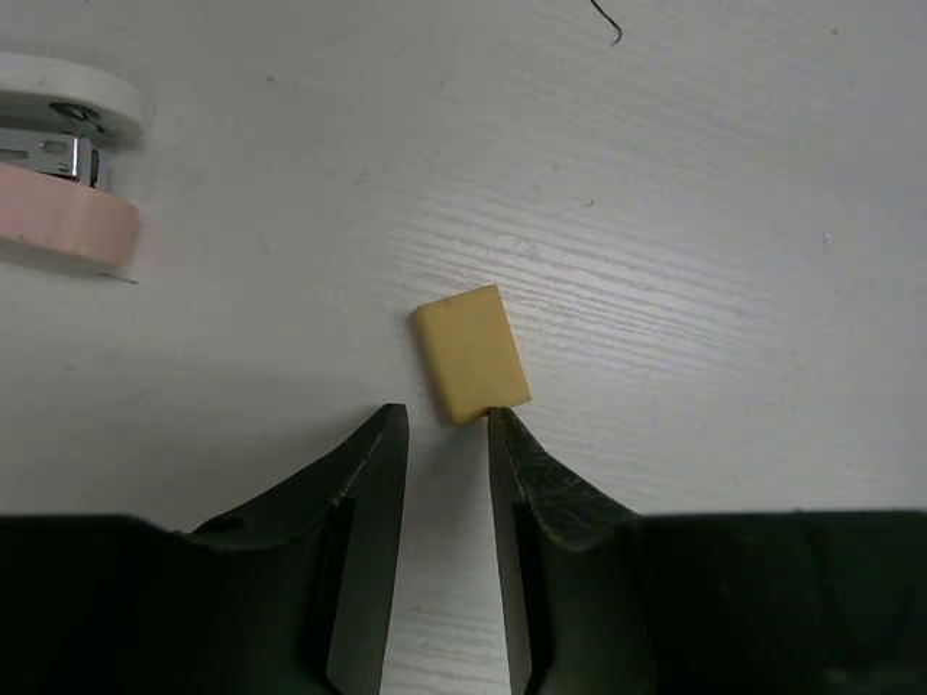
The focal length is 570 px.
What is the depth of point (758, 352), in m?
0.171
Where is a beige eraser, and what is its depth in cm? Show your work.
Position in the image: (478, 372)
Opposite edges: (430, 368), (515, 342)
Apparent span = sqrt((515 - 430)**2 + (368 - 342)**2) = 89 px
True span ~ 2.3 cm
Depth = focal length * true span / apparent span = 570 * 2.3 / 89 = 14.7 cm
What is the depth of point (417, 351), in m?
0.154
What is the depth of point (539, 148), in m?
0.161
